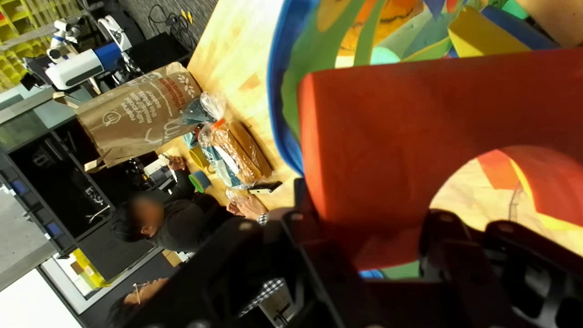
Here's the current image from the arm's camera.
How much is the distance from pixel 199,107 to the bench located at 232,55?
Somewhere around 284 millimeters.

Depth-wise, the red arched block located at 387,123 or the wrapped loaf located at 241,152: which comes first?
The red arched block is in front.

Report the depth value at the bench located at 232,55.
About 773 millimeters.

Could you estimate how far pixel 166,196 is from the camera?
Around 2231 millimeters.

From the camera, how far is pixel 491,87?
It's about 117 millimeters away.

So how far is the red arched block located at 387,123 from the wrapped loaf located at 241,152?
I get 854 millimeters.

